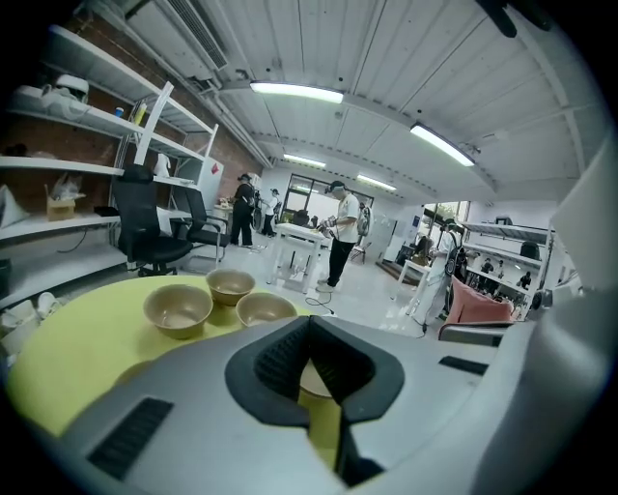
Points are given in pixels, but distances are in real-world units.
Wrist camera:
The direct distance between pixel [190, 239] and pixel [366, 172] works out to 4.81 m.
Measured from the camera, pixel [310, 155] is 4.23 m away.
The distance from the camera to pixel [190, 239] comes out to 1.46 m.
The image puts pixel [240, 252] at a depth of 2.69 m.
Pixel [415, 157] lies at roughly 2.57 m from the camera.
